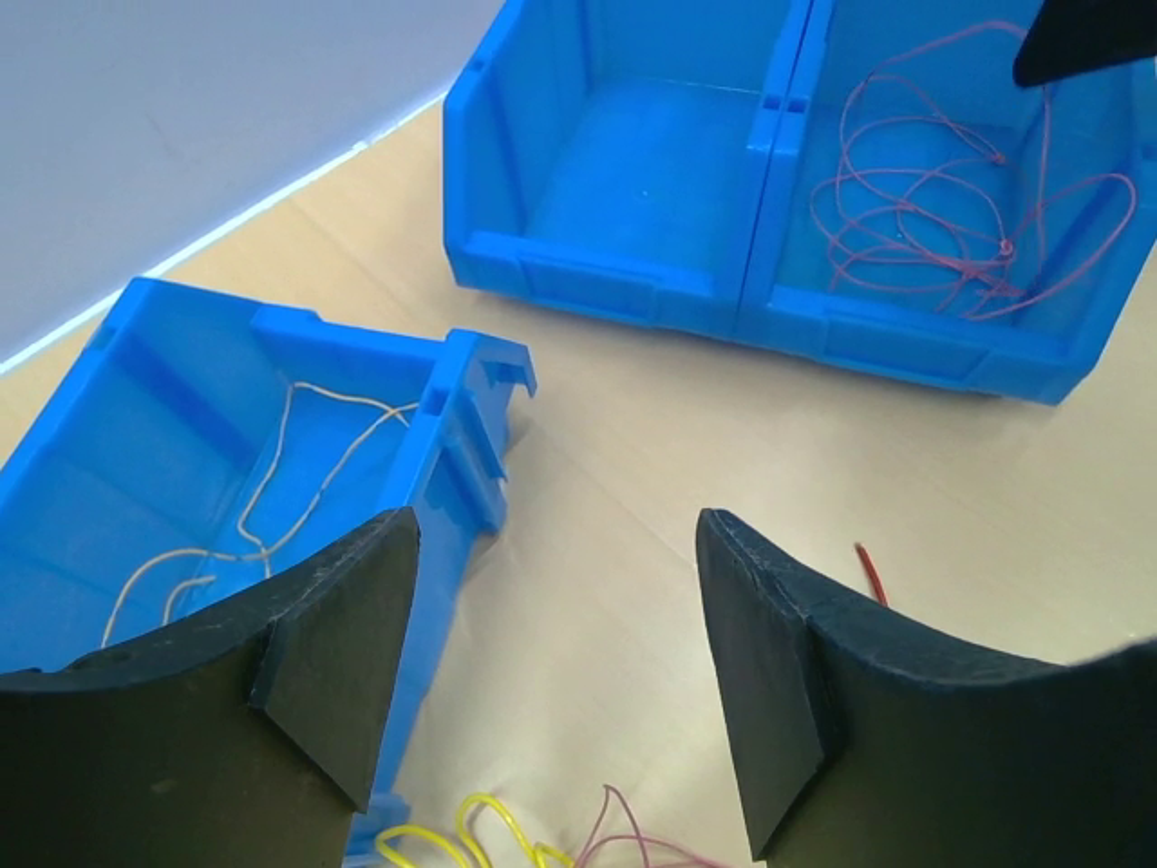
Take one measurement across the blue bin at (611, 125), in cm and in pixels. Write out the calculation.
Physical span ≈ 14.9 cm
Edges: (445, 103), (765, 172)
Span in the image = √((765 - 445)² + (172 - 103)²) = 327 px
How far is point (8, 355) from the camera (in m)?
0.417
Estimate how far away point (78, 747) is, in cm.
5.2
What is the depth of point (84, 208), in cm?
39.7
